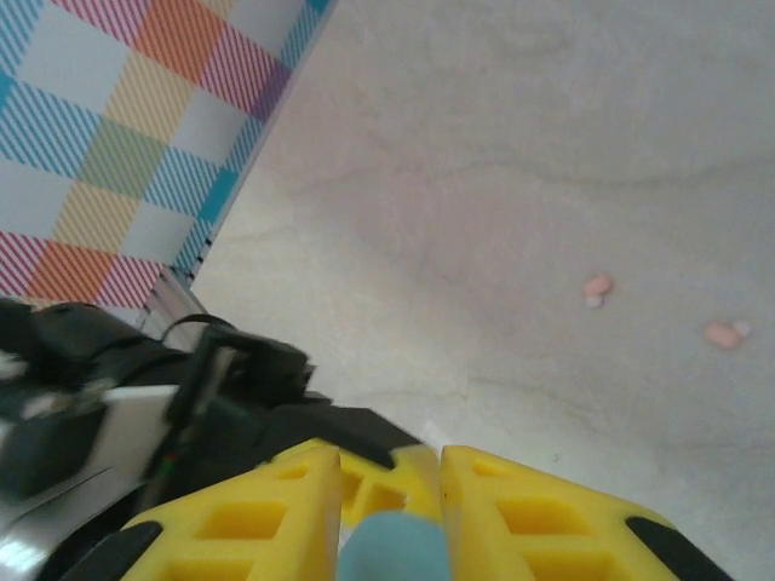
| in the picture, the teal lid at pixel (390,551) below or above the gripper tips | below |
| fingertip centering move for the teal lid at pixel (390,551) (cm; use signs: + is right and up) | (0, -3) |
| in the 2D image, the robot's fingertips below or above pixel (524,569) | above |
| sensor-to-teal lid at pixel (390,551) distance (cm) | 11 |
